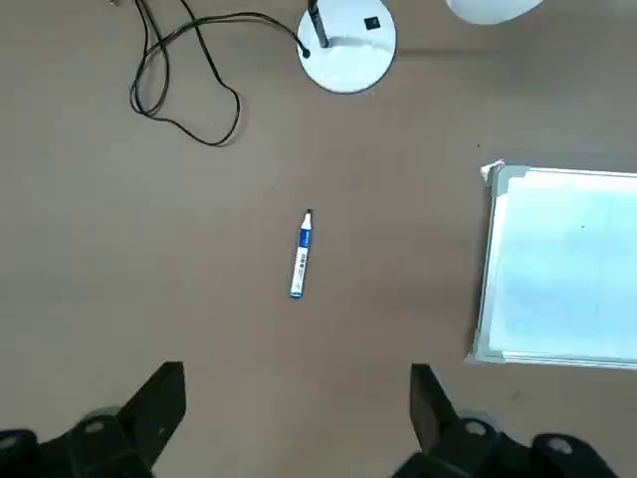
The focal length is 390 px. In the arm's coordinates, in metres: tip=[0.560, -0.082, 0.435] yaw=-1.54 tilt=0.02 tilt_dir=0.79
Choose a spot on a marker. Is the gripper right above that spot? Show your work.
Marker: pixel (302, 255)
Spot straight below the gripper: (324, 246)
Offset right in the image: about -0.033 m
Offset up in the image: about -0.012 m
Image right, in the arm's axes = (cos(yaw), sin(yaw)) = (cos(-1.54), sin(-1.54)) = (0.031, -1.000)
Image up, in the arm's axes = (-sin(yaw), cos(yaw)) = (1.000, 0.031)
Move = offset right * image right + offset up * image up = -0.033 * (0.031, -1.000) + (-0.012) * (1.000, 0.031) = (-0.013, 0.033) m
New position = tip + move = (0.560, -0.082) + (-0.013, 0.033) = (0.547, -0.049) m
Distance to move = sqrt((-0.013)^2 + 0.033^2) = 0.035 m
Lined up (within 0.02 m)? 0.035 >= 0.02, so no
